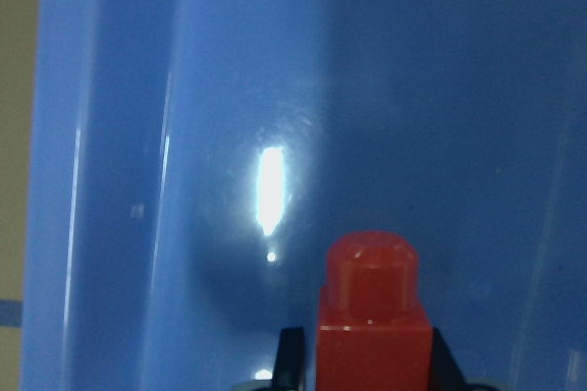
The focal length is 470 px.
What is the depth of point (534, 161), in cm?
14.8
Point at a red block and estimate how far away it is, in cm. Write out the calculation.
Position in the image: (375, 333)
Endpoints: (318, 329), (431, 332)
Apparent span = √((431 - 318)² + (332 - 329)²) = 113 px
True span ≈ 3.0 cm
Depth = focal length × true span / apparent span = 470 × 3.0 / 113 = 12.5 cm
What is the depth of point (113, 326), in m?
0.143
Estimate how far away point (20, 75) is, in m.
0.145
